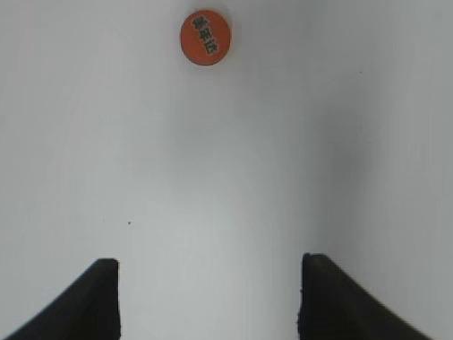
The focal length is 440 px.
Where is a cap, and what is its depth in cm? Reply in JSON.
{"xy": [205, 38], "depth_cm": 24.6}
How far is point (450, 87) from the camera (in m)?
0.26
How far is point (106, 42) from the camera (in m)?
0.26
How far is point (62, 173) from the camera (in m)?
0.27
